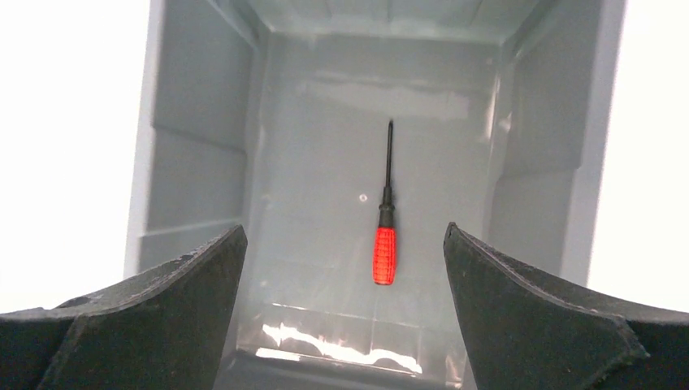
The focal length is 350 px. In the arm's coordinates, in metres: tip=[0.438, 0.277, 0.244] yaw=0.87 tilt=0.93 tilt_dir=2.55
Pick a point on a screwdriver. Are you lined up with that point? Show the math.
Screwdriver: at (385, 236)
Spot straight below the gripper: (374, 217)
Offset right in the image ≈ 0.011 m
Offset up in the image ≈ -0.018 m
Image right, in the arm's axes = (cos(yaw), sin(yaw)) = (cos(0.87), sin(0.87)) = (0.645, 0.764)
Image up, in the arm's axes = (-sin(yaw), cos(yaw)) = (-0.764, 0.645)
Move = offset right · image right + offset up · image up = 0.011 · (0.645, 0.764) + (-0.018) · (-0.764, 0.645) = (0.021, -0.003) m
New position = tip + move = (0.438, 0.277) + (0.021, -0.003) = (0.459, 0.274) m
Distance to move = √(0.021² + (-0.003)²) = 0.021 m
Lined up (within 0.02 m)? 0.021 ≥ 0.02, so no
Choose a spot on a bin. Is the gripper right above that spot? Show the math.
Bin: at (195, 162)
Spot straight below the gripper: (374, 217)
Offset right in the image ≈ -0.138 m
Offset up in the image ≈ 0.047 m
Image right, in the arm's axes = (cos(yaw), sin(yaw)) = (cos(0.87), sin(0.87)) = (0.645, 0.764)
Image up, in the arm's axes = (-sin(yaw), cos(yaw)) = (-0.764, 0.645)
Move = offset right · image right + offset up · image up = -0.138 · (0.645, 0.764) + 0.047 · (-0.764, 0.645) = (-0.125, -0.075) m
New position = tip + move = (0.438, 0.277) + (-0.125, -0.075) = (0.313, 0.202) m
Distance to move = √((-0.125)² + (-0.075)²) = 0.146 m
Lined up (within 0.02 m)? 0.146 ≥ 0.02, so no
